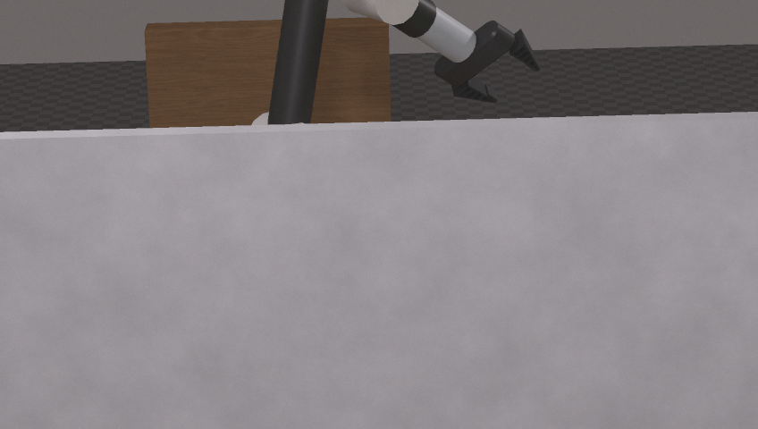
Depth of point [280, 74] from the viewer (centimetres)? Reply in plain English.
The distance from the camera to point [280, 74] is 262 cm.
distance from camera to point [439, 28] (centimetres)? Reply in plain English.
The depth of point [439, 28] is 272 cm.
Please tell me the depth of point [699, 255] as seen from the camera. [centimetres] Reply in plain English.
Point [699, 255] sits 199 cm from the camera.
